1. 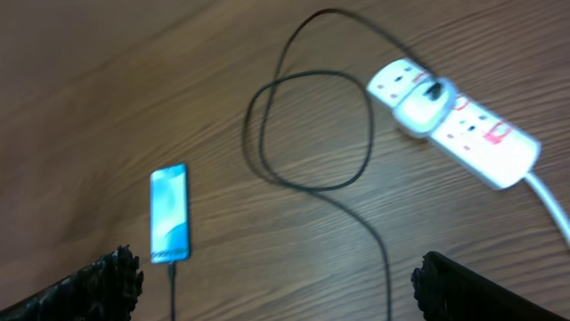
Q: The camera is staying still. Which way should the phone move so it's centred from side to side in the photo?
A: right
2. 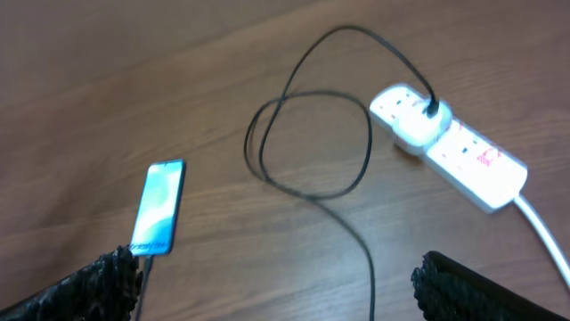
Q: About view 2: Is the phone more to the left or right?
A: left
